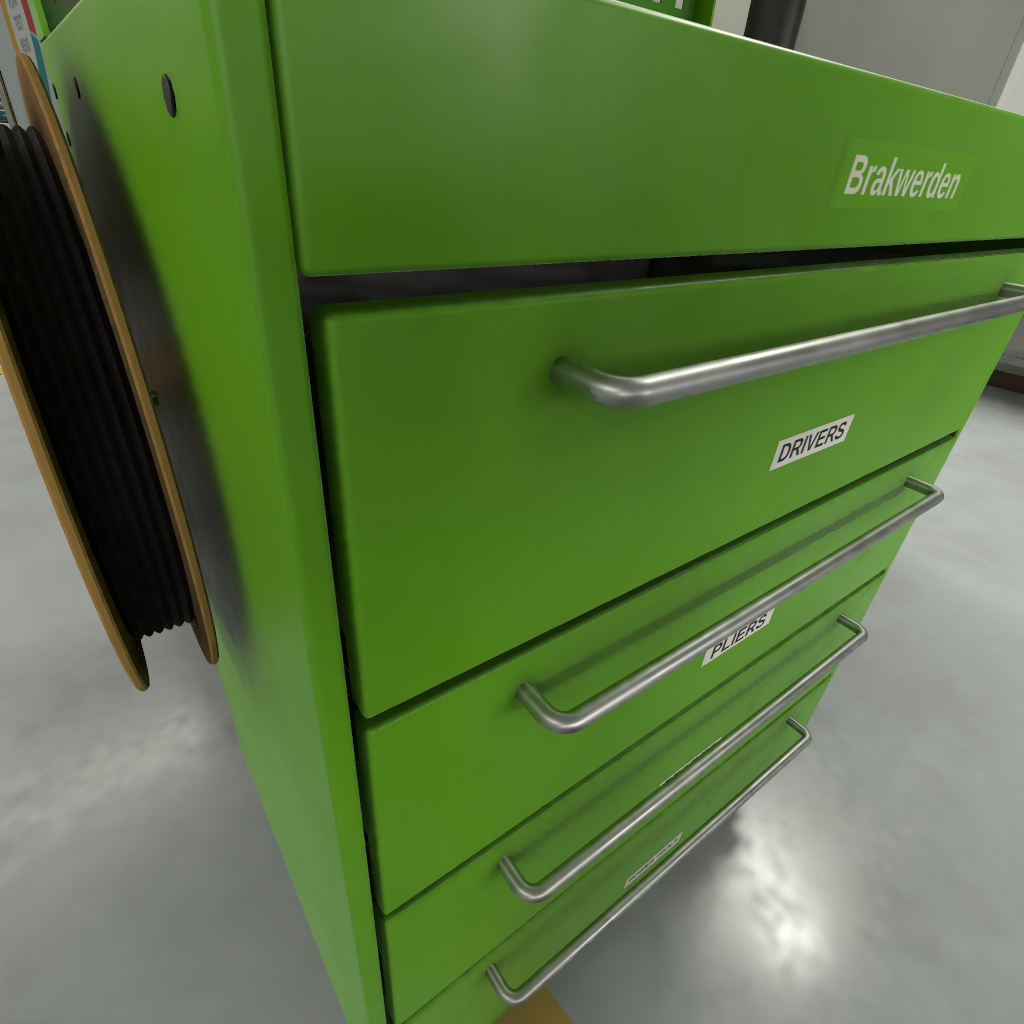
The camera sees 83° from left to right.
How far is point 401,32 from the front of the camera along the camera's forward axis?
146mm

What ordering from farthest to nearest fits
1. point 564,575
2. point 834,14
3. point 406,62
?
point 834,14, point 564,575, point 406,62

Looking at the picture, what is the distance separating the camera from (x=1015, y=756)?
1.125 meters

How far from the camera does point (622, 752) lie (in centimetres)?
48.3

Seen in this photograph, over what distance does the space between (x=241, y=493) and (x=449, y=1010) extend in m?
0.529

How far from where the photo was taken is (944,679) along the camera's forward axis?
1.285 meters

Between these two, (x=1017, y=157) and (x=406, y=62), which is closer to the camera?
(x=406, y=62)

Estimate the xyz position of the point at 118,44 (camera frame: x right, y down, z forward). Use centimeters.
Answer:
(-13.8, -16.3, 20.3)

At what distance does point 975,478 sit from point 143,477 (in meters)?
2.687

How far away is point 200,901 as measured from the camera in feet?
2.686

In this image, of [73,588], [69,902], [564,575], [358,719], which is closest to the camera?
[358,719]

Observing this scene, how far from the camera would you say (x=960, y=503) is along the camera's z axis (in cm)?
199.6

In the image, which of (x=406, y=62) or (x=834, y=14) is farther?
(x=834, y=14)

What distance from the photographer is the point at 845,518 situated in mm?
532

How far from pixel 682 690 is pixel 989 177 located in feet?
1.385

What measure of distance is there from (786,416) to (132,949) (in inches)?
39.77

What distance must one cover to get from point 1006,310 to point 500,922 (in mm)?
609

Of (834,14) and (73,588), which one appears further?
(73,588)

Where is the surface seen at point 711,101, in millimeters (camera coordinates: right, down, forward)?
(74, -152, 215)

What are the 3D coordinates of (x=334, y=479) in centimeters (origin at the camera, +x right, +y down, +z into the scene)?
(-6.1, -1.1, 20.0)

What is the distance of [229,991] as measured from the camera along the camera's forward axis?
2.416 feet

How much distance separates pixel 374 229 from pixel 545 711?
0.805 feet

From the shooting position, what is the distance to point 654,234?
0.230 meters
